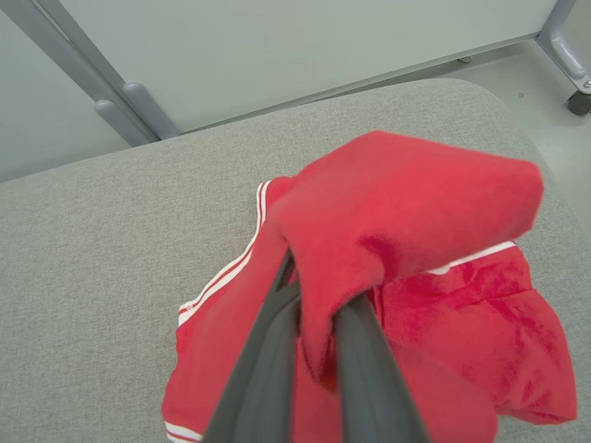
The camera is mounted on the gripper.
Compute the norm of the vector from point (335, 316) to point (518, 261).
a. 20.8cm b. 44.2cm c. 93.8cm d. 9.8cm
a.

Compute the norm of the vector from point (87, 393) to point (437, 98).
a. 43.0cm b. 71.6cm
a.

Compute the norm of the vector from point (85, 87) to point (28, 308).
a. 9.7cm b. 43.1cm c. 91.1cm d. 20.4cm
b.

